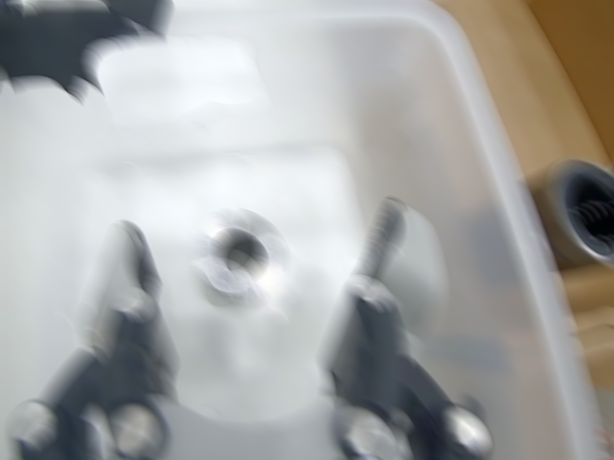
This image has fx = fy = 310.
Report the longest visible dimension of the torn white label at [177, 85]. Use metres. It's 0.069 meters long.
